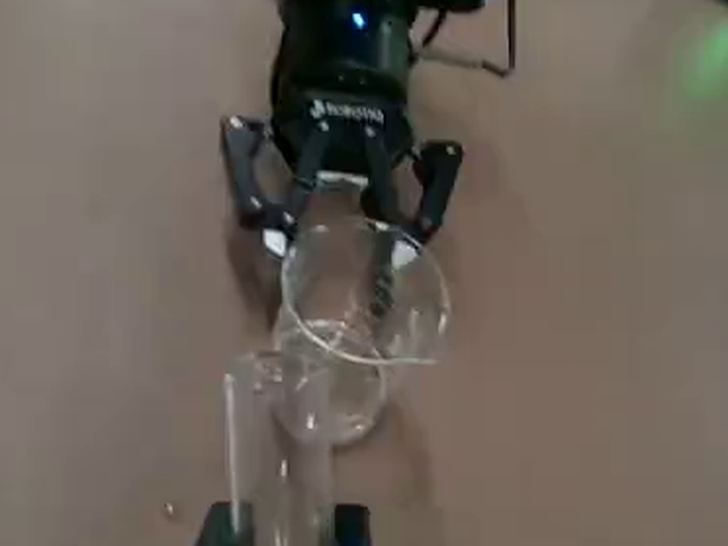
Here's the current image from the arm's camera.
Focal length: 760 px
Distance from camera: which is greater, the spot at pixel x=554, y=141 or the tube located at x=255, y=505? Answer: the spot at pixel x=554, y=141
